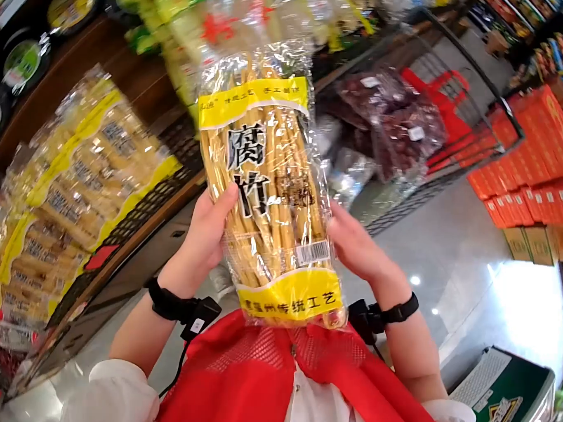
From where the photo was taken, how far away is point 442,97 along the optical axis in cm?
61.7

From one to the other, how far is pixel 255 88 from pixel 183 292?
0.887 ft

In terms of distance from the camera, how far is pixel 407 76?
705mm

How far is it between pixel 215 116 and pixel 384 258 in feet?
0.897

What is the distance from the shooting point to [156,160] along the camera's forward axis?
1.961 ft

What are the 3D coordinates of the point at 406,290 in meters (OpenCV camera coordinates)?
(0.171, 0.106, 0.304)

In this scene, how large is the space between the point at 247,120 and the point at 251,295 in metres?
0.214

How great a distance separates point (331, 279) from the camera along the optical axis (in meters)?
0.288

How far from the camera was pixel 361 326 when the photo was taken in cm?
31.5

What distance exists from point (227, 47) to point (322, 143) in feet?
1.190

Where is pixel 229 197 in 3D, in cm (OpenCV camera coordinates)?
(-6.0, -1.6, 29.3)

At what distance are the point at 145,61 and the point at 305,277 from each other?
831 mm

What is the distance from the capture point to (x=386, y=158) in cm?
66.5

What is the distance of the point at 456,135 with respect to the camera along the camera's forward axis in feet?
2.095

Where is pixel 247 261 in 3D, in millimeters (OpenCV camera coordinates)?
(-40, 61, 299)

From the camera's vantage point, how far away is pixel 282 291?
0.944 ft

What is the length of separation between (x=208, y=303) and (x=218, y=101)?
0.268m

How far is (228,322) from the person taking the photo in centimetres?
42.8
